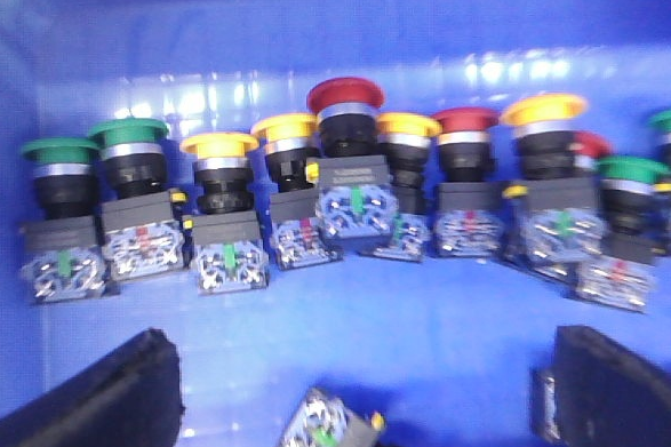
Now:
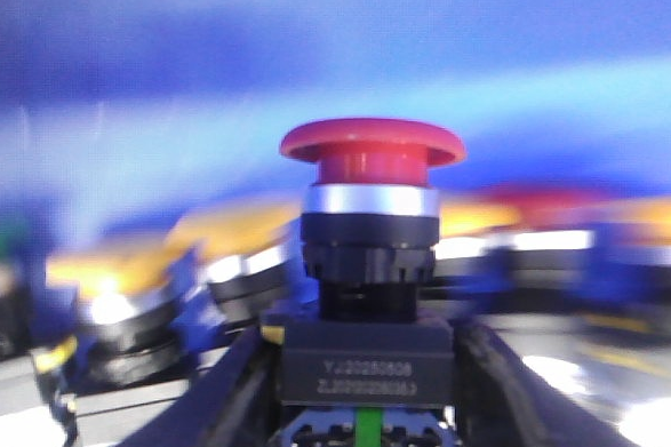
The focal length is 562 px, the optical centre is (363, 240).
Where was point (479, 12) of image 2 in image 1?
[443, 12]
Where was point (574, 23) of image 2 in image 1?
[500, 21]
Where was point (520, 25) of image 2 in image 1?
[468, 21]
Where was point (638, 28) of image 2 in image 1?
[539, 25]
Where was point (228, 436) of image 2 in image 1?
on the gripper
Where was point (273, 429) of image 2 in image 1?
on the gripper
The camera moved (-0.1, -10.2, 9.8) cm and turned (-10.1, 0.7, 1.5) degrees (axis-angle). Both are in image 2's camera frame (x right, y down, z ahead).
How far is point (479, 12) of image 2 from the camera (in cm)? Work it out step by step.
Same point in image 1: (443, 12)
Lens distortion: small
With the camera's turn undone = (443, 12) rotated by (10.1, -0.7, -1.5) degrees = (435, -115)
Parallax in y = -115 - 12 = -127 px
Pixels from centre = -115 - 240 = -355 px
Depth = (focal length · move down - pixels from centre · move ahead) / parallax = (562 · (-10.2) - (-355) · 9.8) / (-127) = (-5732.4 - (-3479)) / (-127) = -2253.4 / (-127) = 17.7 cm
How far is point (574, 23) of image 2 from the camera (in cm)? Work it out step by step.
Same point in image 1: (500, 21)
Lens distortion: small
With the camera's turn undone = (500, 21) rotated by (10.1, -0.7, -1.5) degrees = (497, -106)
Parallax in y = -106 - 23 = -129 px
Pixels from centre = -106 - 240 = -346 px
Depth = (focal length · move down - pixels from centre · move ahead) / parallax = (562 · (-10.2) - (-346) · 9.8) / (-129) = (-5732.4 - (-3390.8)) / (-129) = -2341.6 / (-129) = 18.2 cm
